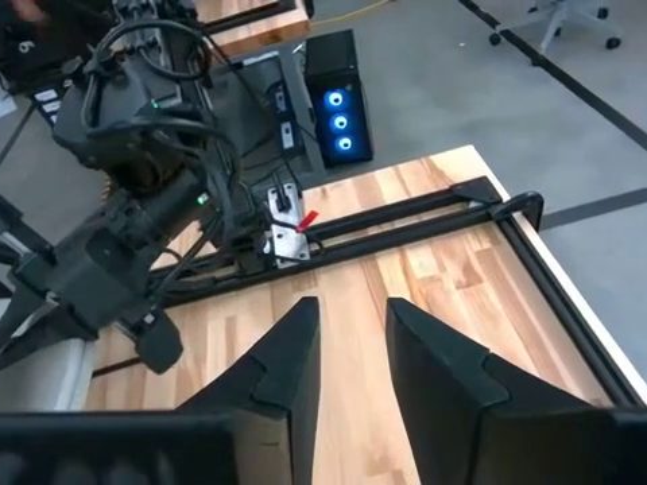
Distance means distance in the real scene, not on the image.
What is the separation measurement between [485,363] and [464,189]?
25.55 inches

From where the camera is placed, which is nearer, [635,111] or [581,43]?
[635,111]

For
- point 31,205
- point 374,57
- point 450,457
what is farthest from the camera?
point 374,57

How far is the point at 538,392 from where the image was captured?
0.06 metres

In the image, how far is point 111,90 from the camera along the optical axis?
29.3 cm

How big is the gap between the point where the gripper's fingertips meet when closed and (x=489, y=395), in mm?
51

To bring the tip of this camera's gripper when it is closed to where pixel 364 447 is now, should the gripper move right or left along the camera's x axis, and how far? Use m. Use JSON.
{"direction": "right", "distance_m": 0.035}

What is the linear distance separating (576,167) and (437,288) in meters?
1.58

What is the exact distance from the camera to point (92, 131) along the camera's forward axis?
0.27m

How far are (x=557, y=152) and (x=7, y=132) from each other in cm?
364.0

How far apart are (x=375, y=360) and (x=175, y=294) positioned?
323mm

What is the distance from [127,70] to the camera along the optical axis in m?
0.30

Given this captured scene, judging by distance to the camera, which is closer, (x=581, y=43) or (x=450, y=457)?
(x=450, y=457)

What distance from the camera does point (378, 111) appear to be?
2457 mm

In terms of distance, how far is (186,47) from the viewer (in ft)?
1.12

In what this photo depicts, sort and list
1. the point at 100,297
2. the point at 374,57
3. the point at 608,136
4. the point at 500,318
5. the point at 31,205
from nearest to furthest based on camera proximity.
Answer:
the point at 100,297 → the point at 500,318 → the point at 608,136 → the point at 31,205 → the point at 374,57

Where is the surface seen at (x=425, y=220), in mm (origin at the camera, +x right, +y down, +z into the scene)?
(157, -35, 677)

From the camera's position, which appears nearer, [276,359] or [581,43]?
[276,359]

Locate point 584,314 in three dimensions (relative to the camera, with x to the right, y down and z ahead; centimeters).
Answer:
(30.8, 8.5, 51.4)

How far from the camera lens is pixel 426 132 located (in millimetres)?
2219

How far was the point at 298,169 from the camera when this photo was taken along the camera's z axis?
192.8 cm

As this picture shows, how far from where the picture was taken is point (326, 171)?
2087 millimetres

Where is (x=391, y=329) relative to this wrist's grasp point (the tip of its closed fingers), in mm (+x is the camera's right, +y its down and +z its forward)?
(5, 1, -13)

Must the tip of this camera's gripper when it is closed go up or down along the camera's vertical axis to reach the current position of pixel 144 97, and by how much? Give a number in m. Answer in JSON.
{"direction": "up", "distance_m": 0.113}

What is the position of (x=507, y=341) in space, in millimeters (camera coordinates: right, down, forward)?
(222, 119, 526)

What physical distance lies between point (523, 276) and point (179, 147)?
472mm

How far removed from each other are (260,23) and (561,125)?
1464 millimetres
